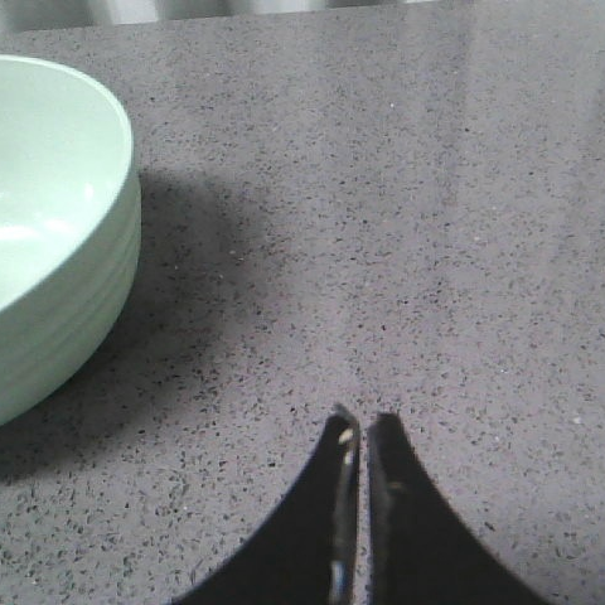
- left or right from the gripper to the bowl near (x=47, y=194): left
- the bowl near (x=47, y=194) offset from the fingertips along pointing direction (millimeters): 233
